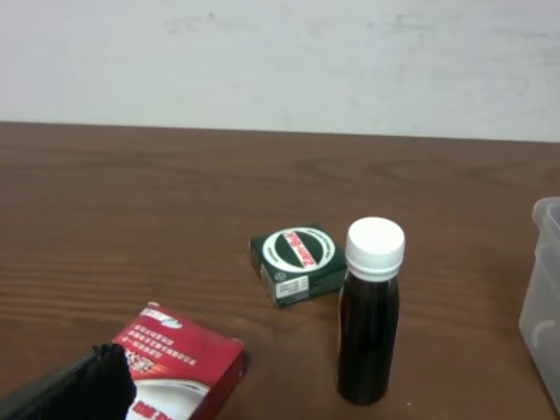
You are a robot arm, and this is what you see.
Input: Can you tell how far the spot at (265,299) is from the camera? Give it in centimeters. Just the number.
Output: 35.4
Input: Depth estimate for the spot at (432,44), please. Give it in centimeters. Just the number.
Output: 53.5
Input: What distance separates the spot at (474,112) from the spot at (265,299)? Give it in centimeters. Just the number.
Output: 39.6
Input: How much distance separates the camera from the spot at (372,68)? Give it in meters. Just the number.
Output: 0.561
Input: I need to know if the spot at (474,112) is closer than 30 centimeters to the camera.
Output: No
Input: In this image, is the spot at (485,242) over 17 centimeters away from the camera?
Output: Yes
